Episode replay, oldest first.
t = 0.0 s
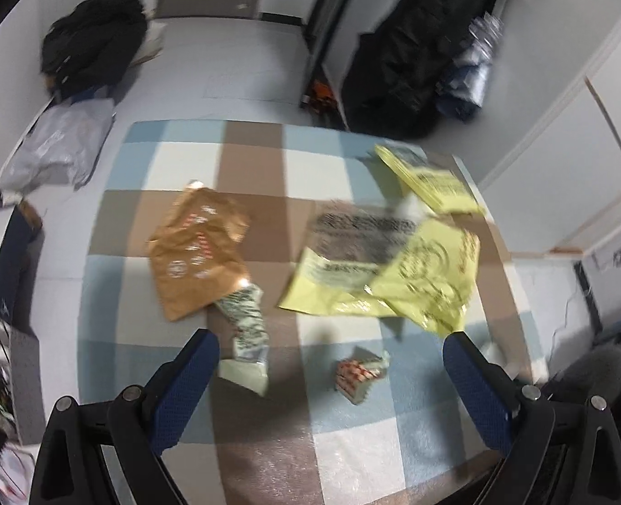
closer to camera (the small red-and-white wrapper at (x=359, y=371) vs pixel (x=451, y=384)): small red-and-white wrapper at (x=359, y=371)
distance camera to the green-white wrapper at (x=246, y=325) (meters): 0.166
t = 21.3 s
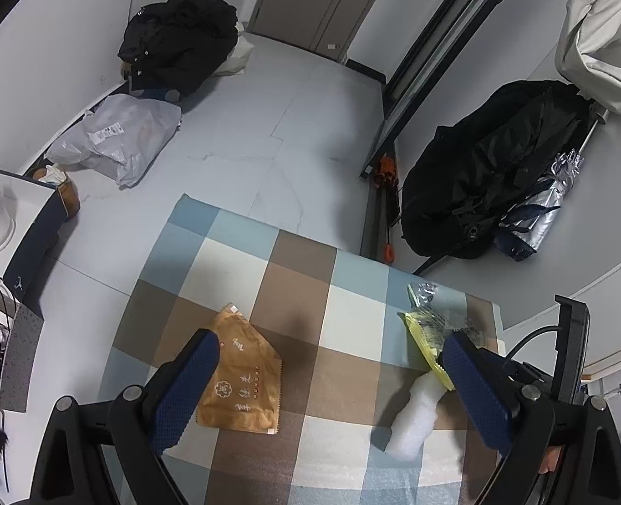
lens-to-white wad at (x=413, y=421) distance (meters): 0.192
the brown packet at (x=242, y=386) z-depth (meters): 0.191
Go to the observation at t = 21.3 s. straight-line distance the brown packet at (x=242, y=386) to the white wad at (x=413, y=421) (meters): 0.142
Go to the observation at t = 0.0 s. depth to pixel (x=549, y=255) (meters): 0.938
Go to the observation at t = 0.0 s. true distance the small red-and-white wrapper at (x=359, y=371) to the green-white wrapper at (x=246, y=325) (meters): 0.076
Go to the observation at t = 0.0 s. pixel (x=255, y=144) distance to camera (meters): 0.265
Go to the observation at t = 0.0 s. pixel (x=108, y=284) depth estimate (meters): 0.162
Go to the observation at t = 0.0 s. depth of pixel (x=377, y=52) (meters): 0.427
